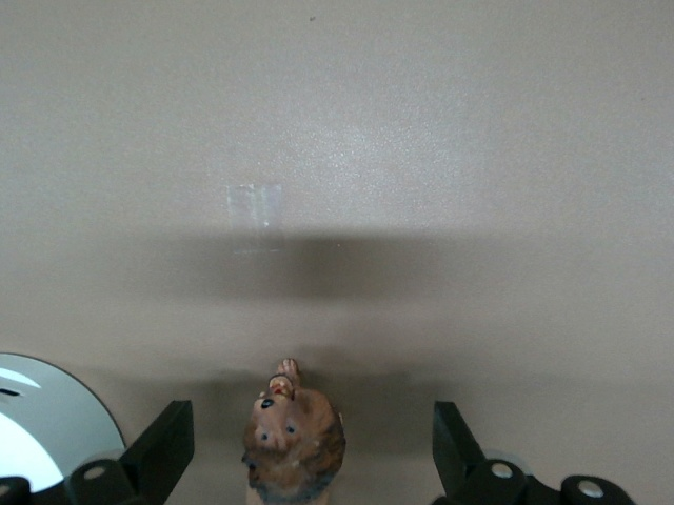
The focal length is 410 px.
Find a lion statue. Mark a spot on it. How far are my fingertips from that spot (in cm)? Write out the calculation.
Where the fingertips would meet: pixel (314, 411), depth ≈ 16.4 cm
Lion statue: pixel (292, 441), depth ≈ 12.4 cm
Forward = object depth - fingertip depth = 12.4 - 16.4 = -4.0 cm
Right of the fingertips ≈ -0.4 cm
Down from the fingertips ≈ -0.6 cm
Total distance = √(forward² + right² + down²) = √((-4.0)² + (-0.4)² + (-0.6)²) = 4.1 cm
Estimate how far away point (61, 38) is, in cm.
17.5
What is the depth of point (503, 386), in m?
0.192
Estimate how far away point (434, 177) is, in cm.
18.0
